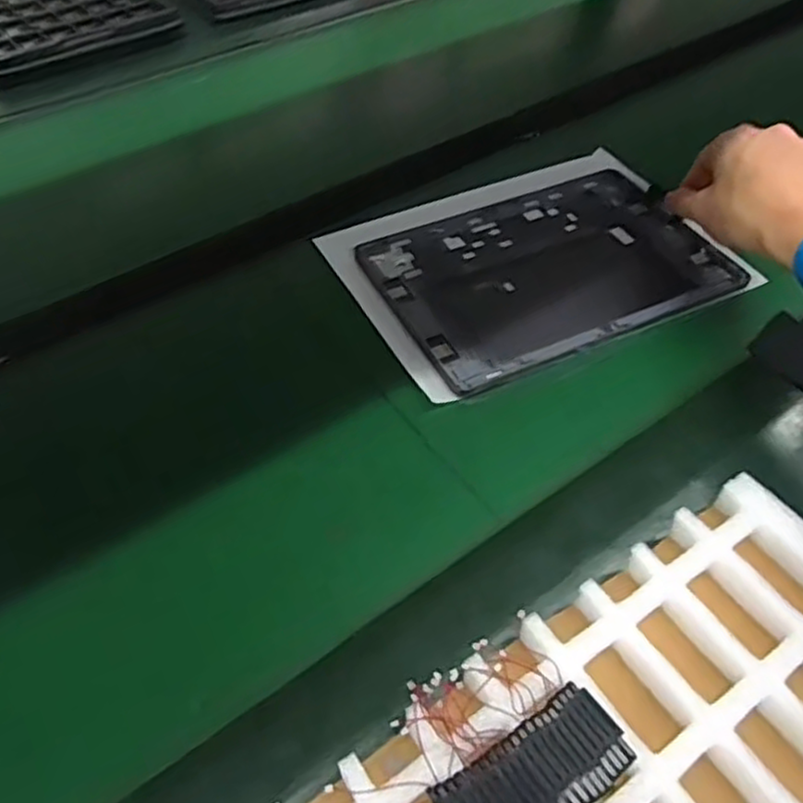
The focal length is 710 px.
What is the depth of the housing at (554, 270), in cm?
54.7
